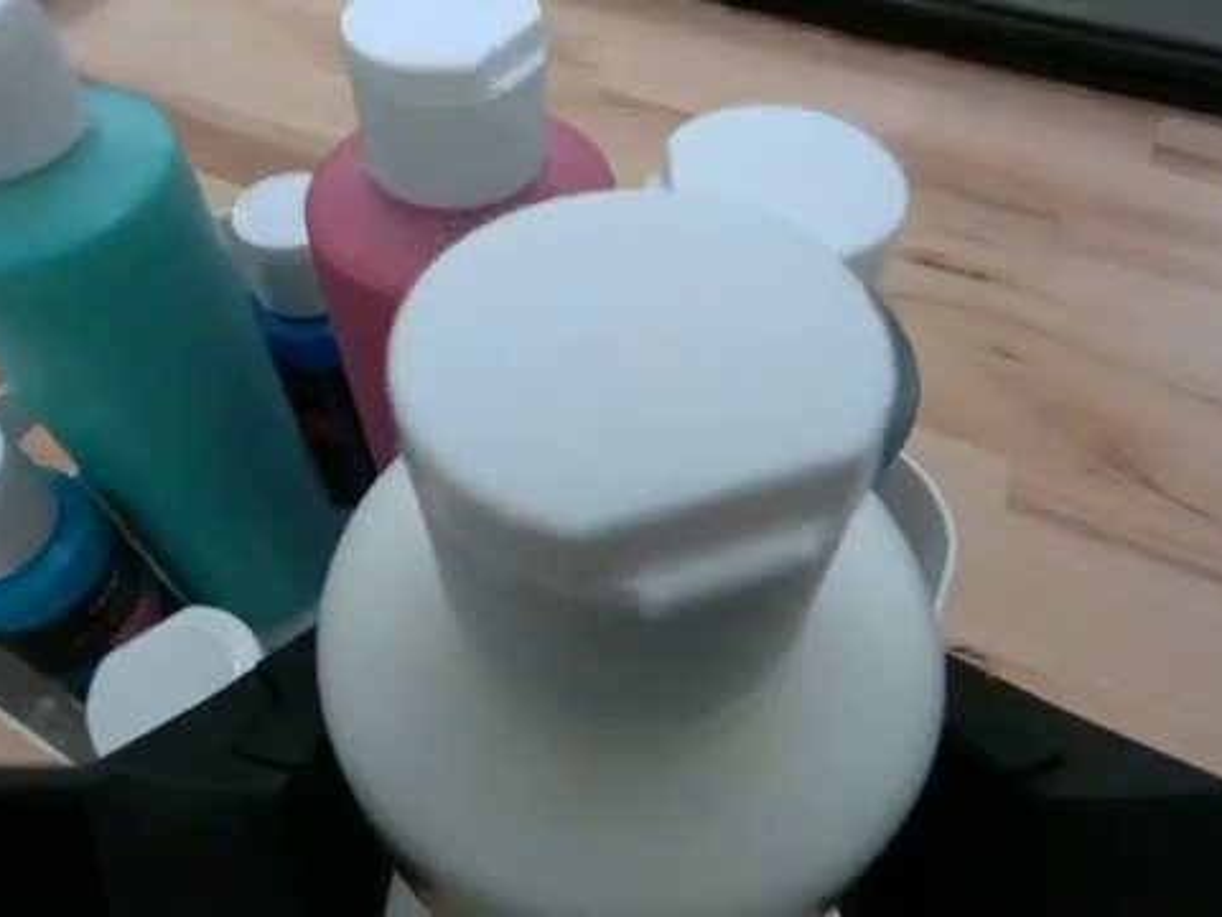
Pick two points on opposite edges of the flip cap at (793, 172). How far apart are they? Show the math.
True span ≈ 2.6 cm
Opposite edges: (688, 123), (902, 224)
Apparent span = √((902 − 688)² + (224 − 123)²) = 237 px
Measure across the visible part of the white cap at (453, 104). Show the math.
True span ≈ 2.5 cm
Opposite edges: (357, 104), (543, 104)
Apparent span = 543 − 357 = 186 px
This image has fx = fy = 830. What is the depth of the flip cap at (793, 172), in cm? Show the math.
Depth = focal length × true span ÷ apparent span = 830 × 2.6 ÷ 237 = 9.1 cm
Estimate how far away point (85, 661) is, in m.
0.18
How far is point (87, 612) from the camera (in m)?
0.17
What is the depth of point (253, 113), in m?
0.38
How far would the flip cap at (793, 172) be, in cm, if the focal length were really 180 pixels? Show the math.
Depth = focal length × true span ÷ apparent span = 180 × 2.6 ÷ 237 = 2.0 cm
